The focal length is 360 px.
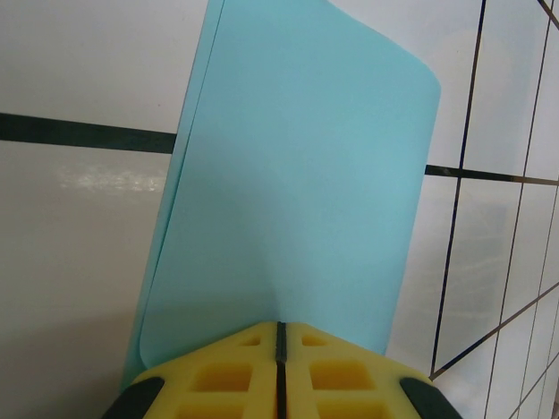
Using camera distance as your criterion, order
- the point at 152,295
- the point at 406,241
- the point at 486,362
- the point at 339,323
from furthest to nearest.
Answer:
the point at 486,362
the point at 406,241
the point at 339,323
the point at 152,295

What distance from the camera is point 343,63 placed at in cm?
9.9

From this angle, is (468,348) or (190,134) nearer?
(190,134)

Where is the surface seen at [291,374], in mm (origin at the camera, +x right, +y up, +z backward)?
(2, -31, -66)

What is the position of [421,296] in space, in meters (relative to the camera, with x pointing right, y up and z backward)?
(0.062, -0.038, -0.153)

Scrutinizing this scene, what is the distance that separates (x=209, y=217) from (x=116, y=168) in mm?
22

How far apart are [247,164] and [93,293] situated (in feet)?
0.135

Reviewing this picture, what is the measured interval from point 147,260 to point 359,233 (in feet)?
0.227

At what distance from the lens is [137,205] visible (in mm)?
67

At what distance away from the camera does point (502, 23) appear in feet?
0.551

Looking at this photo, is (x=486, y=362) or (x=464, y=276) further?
(x=486, y=362)

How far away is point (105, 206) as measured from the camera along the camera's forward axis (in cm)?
6.3

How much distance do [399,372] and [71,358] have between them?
6.0 centimetres

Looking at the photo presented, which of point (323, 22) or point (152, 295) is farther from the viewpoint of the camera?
point (323, 22)

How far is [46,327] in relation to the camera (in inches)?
2.34

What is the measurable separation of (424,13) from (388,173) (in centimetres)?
5.7

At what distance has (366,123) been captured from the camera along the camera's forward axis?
10.9cm

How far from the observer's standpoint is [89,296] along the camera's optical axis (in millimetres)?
63

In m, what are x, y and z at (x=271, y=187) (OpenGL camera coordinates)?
(-0.002, 0.005, -0.088)

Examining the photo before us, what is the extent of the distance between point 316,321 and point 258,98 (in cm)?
6.7

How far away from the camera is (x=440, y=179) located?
0.149 m

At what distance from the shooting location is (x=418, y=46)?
12.3 cm

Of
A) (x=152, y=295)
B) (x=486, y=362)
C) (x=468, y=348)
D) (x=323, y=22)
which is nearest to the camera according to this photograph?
(x=152, y=295)
